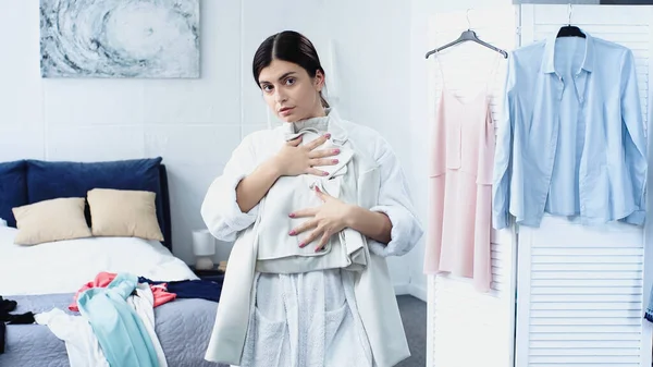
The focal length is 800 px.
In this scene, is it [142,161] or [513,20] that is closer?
[513,20]

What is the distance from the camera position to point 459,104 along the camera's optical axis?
3572mm

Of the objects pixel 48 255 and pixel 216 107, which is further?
pixel 216 107

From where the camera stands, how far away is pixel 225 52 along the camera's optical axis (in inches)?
197

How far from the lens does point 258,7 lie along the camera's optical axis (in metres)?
5.04

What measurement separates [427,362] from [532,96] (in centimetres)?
136

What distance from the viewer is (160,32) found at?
482 centimetres

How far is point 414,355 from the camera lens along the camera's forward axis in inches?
166

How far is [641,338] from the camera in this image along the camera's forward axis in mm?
3369

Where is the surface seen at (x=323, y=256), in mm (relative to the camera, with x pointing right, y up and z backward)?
(-5, -141, -1544)

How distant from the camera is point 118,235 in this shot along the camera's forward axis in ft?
14.2

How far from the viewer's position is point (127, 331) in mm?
2938

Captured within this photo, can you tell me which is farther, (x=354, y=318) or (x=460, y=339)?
(x=460, y=339)

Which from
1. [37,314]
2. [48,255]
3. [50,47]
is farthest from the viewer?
[50,47]

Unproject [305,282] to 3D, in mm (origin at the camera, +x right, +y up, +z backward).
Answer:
(-42, -194, -1561)

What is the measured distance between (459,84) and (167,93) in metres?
2.03

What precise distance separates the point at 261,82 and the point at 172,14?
3427 millimetres

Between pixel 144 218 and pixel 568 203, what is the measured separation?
232cm

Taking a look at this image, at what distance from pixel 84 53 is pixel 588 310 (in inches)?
125

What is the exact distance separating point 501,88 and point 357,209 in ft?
6.82

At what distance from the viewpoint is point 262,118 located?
16.6 feet

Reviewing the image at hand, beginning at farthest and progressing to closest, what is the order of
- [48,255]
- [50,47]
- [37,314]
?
[50,47]
[48,255]
[37,314]

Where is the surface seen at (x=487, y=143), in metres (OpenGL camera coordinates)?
(0.69, 0.17, -3.45)
